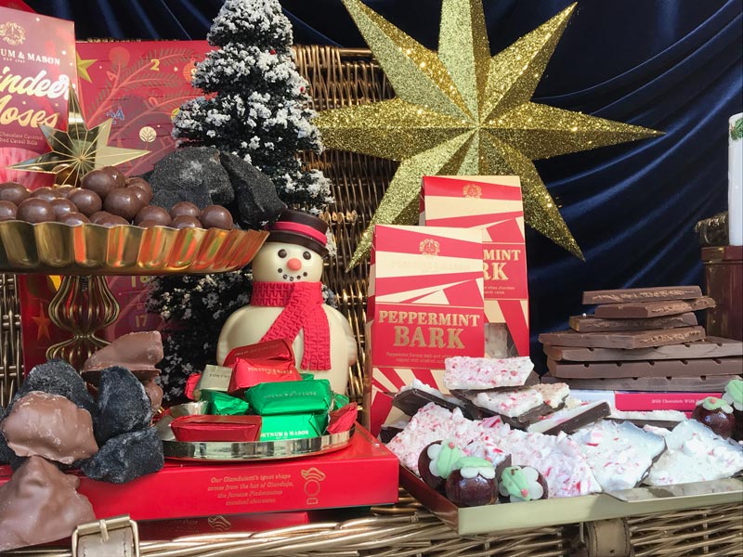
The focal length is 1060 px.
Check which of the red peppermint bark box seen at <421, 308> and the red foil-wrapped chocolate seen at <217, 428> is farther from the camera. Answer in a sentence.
The red peppermint bark box lies farther out.
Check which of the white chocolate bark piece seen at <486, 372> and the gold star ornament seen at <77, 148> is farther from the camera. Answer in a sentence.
The gold star ornament lies farther out.
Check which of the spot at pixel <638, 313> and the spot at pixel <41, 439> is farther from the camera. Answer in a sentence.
The spot at pixel <638, 313> lies farther out.
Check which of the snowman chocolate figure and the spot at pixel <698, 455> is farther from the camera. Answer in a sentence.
The snowman chocolate figure lies farther out.
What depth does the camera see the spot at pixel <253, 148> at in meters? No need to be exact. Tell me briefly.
0.93 m, roughly.
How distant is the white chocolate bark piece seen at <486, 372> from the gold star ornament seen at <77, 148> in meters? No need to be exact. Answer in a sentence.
It's about 0.40 m.
